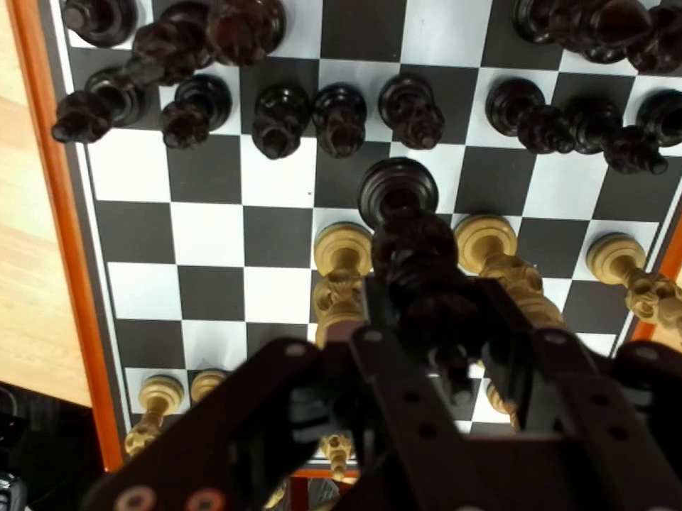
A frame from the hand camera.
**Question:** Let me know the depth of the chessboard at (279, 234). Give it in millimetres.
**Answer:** 297 mm from the camera.

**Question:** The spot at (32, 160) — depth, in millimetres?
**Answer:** I'd say 293 mm.

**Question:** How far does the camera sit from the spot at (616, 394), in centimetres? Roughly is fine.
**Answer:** Somewhere near 10 cm.

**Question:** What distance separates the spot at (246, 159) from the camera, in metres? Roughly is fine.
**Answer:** About 0.28 m.

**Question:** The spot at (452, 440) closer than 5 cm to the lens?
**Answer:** No

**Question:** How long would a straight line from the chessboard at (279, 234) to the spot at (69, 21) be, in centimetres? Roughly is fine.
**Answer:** roughly 14 cm

